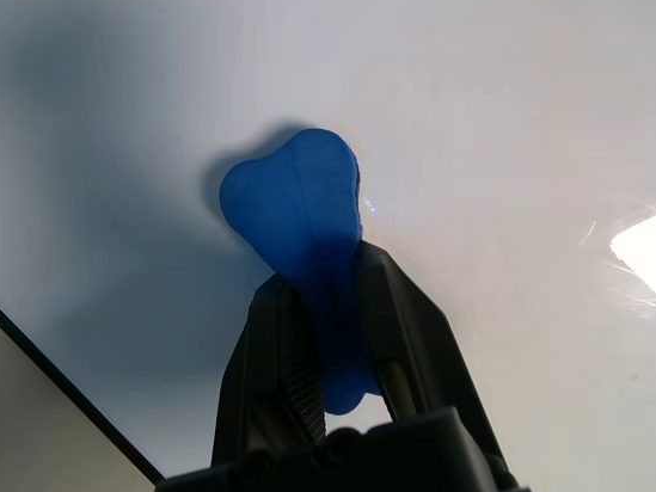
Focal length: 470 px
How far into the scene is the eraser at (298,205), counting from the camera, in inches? ~4.7 in
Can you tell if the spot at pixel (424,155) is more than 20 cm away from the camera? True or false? False
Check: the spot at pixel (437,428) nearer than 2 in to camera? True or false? False
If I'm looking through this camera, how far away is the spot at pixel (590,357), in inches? ~5.8 in
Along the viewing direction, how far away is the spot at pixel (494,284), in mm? ~143 mm
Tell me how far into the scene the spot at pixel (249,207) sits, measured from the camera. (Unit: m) ~0.123 m
